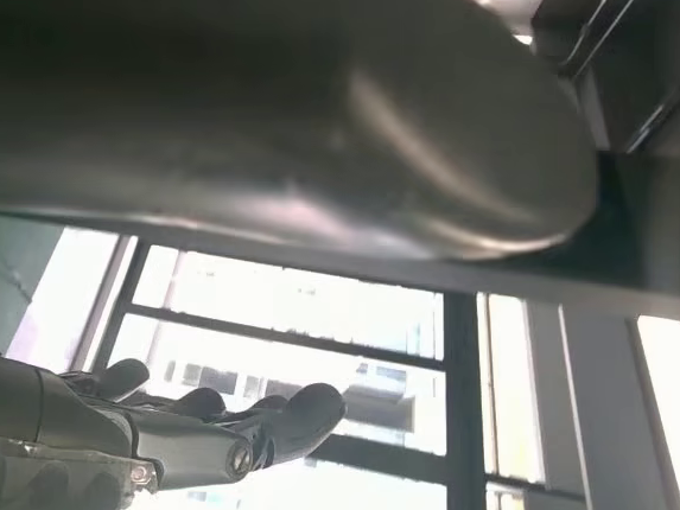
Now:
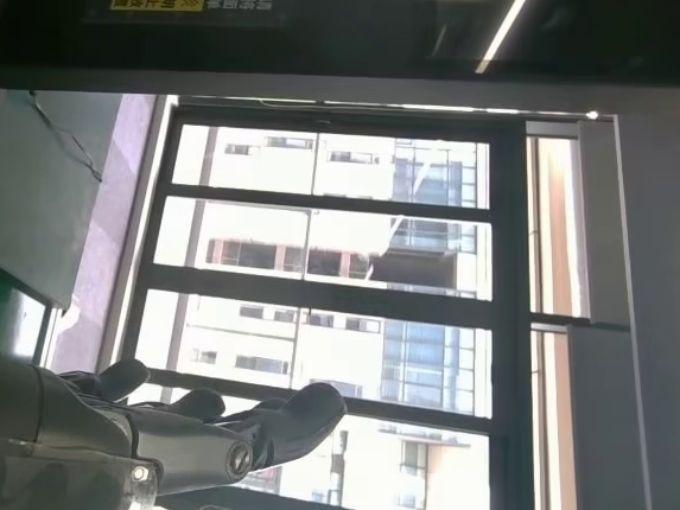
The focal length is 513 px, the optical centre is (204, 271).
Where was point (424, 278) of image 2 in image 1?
[383, 418]
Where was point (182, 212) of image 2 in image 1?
[140, 331]
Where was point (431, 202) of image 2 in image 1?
[390, 348]
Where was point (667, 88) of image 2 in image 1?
[588, 284]
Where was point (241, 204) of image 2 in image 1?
[201, 329]
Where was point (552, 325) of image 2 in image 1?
[508, 487]
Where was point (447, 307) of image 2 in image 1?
[404, 459]
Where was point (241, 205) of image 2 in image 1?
[201, 330]
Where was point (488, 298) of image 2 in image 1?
[443, 453]
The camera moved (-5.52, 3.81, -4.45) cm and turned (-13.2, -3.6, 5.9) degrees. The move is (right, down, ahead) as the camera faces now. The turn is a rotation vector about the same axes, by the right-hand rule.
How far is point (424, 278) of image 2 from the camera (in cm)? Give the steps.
Match in image 1: (383, 418)
Lens distortion: small
Without the rotation = (383, 418) rotated by (13.2, 3.6, -5.9) degrees = (421, 278)
Parallax in x = 421 - 424 = -3 px, too small to triangulate
Depth by eye ≈ 296.7 cm
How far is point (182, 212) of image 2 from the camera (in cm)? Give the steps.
Match in image 1: (140, 331)
Lens distortion: small
Without the rotation = (140, 331) rotated by (13.2, 3.6, -5.9) degrees = (173, 217)
Parallax in x = 173 - 182 = -9 px, too small to triangulate
Depth by eye ≈ 342.3 cm
